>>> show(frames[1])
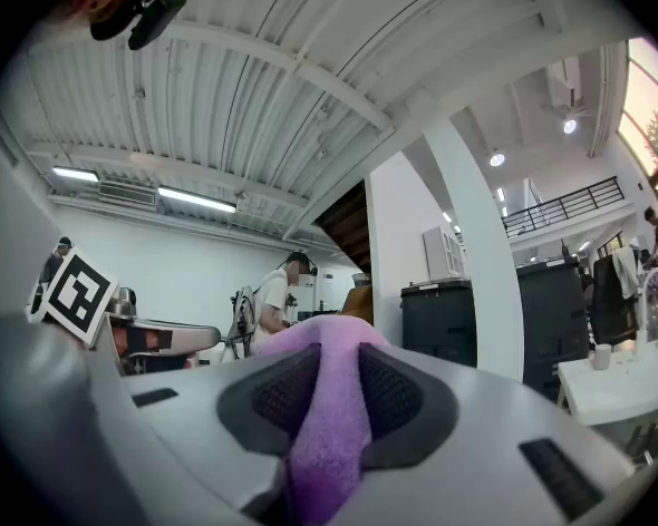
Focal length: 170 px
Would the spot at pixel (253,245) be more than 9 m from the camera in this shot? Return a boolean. false
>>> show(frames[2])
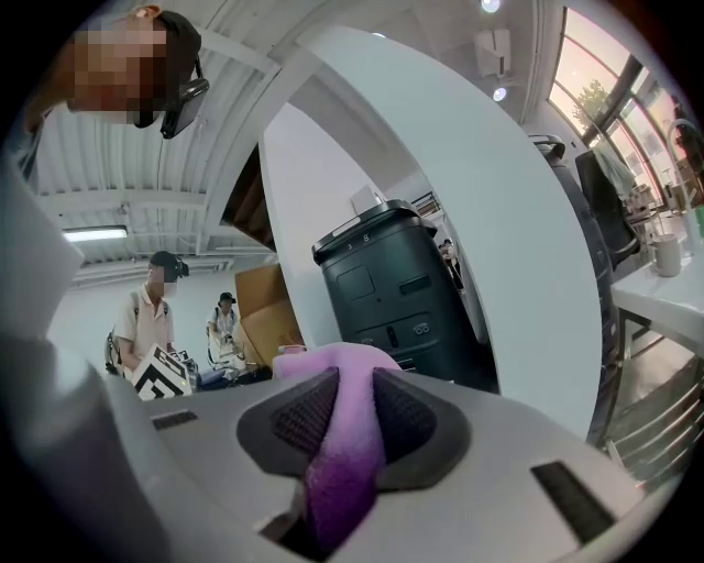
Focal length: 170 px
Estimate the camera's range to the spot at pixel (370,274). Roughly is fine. 0.6 m
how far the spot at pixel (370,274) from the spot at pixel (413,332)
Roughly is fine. 0.3 m
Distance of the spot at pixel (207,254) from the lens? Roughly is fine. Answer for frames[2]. 2.4 m
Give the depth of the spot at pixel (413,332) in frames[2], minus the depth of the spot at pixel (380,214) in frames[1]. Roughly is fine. -1.1 m
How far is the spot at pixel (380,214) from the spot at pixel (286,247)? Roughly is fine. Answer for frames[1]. 2.8 m
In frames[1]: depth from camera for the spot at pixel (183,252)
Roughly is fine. 2.9 m
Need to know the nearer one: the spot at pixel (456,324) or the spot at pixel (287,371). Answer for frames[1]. the spot at pixel (287,371)
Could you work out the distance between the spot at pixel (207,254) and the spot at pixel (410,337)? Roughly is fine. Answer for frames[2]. 3.4 m
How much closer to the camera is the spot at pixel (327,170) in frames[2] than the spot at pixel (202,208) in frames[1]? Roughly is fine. 1.3 m
